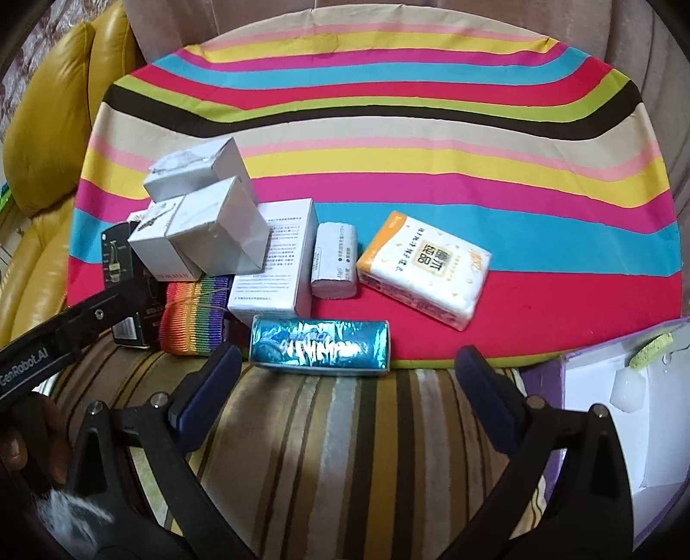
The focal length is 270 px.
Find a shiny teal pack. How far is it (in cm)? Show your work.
Location: (321, 342)
Edge pixels: (319, 373), (321, 319)
Size in pixels = sqrt((321 - 319)^2 + (373 - 319)^2) = 54 px
True size: about 2.6 cm
Depth = focal length * true size / size in pixels = 270 * 2.6 / 54 = 13.0 cm
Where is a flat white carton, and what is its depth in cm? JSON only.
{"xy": [276, 258], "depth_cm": 15.1}
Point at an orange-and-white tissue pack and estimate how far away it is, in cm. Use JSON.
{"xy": [425, 269], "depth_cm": 14.6}
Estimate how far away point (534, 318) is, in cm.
14.9
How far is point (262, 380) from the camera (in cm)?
13.0
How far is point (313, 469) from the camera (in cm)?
8.7
